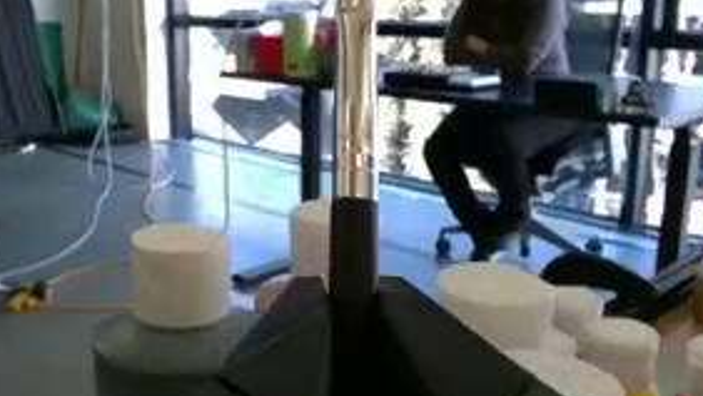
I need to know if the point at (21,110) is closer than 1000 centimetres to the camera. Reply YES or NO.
YES.
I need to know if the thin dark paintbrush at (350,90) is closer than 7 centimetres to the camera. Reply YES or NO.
NO.
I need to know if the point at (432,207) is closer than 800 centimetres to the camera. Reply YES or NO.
YES.
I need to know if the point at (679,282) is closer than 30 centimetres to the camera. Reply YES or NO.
NO.
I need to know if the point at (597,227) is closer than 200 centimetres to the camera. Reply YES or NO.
NO.
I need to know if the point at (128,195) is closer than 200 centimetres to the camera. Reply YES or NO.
NO.
